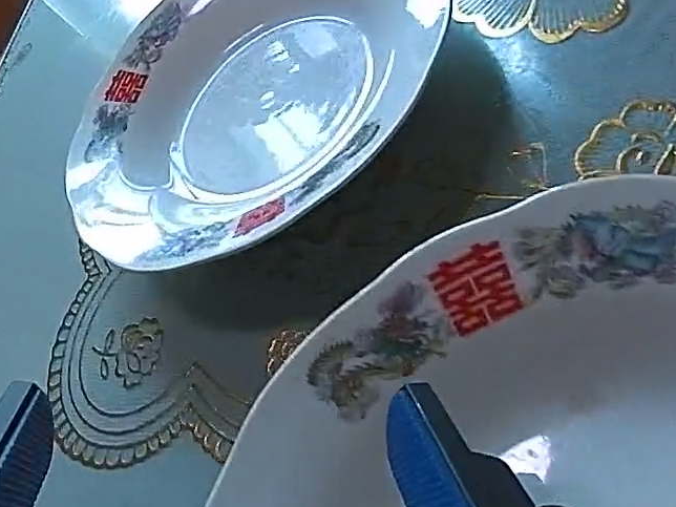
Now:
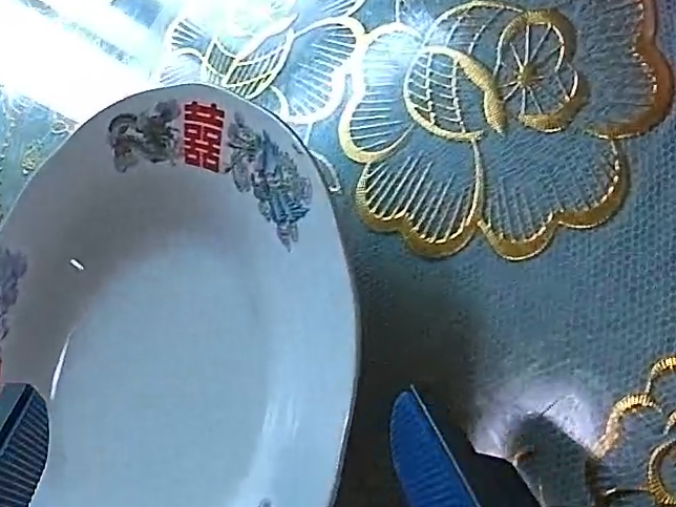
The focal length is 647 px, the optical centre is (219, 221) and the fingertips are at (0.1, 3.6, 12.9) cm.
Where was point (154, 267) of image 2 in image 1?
[293, 26]
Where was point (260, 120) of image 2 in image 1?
out of view
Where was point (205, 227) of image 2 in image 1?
out of view
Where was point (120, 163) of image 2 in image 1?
out of view
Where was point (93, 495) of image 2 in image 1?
[203, 155]
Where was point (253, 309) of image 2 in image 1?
[365, 47]
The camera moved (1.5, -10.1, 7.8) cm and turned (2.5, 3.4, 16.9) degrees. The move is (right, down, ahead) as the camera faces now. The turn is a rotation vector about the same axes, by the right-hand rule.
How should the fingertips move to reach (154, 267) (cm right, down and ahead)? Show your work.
Match in image 1: (293, 26)
Lens distortion: small
Corrected for the turn = (293, 26) rotated by (-2.5, -3.4, -16.9) degrees = (199, 49)
Parallax in y = 49 - 267 = -218 px
Pixels from centre = 49 - 221 = -172 px
Depth = (focal length * move down - pixels from centre * move ahead) / parallax = (647 * (-10.1) - (-172) * 7.8) / (-218) = (-6534.7 - (-1341.6)) / (-218) = -5193.1 / (-218) = 23.8 cm
Right of the camera = (x - centre x) * depth / focal length = (154 - 219) * 23.8 / 647 = -2.4 cm
Down from the camera = (y - centre y) * depth / focal length = (267 - 221) * 23.8 / 647 = 1.7 cm
From the fingertips = (right, down, depth) - fingertips = (-2.4, 1.7, 23.8) - (0.1, 3.6, 12.9) = (-2.5, -1.9, 10.9) cm
Between the fingers? no
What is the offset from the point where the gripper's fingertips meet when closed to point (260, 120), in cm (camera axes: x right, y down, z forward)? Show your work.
Match in image 1: out of view, so can't triangulate
Depth: about 17.5 cm
Right of the camera = (x - centre x) * depth / focal length = (260 - 219) * 17.5 / 647 = 1.1 cm
Down from the camera = (y - centre y) * depth / focal length = (120 - 221) * 17.5 / 647 = -2.7 cm
From the fingertips = (right, down, depth) - fingertips = (1.1, -2.7, 17.5) - (0.1, 3.6, 12.9) = (1.0, -6.3, 4.6) cm
Between the fingers? no
